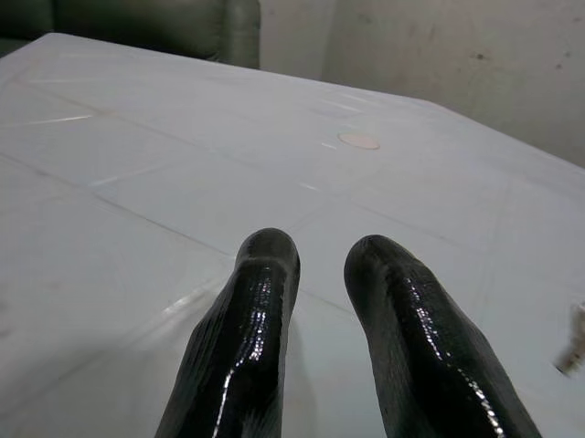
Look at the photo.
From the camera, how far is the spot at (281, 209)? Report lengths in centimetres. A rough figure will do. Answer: Approximately 24 centimetres.
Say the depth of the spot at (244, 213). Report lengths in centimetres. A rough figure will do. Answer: Somewhere near 23 centimetres.
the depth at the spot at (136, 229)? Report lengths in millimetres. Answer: Its depth is about 191 millimetres.
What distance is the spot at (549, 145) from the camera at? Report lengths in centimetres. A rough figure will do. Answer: Roughly 82 centimetres from the viewpoint.
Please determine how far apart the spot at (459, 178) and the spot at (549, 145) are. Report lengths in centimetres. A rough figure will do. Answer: It's about 59 centimetres.
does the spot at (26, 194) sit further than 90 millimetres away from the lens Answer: yep
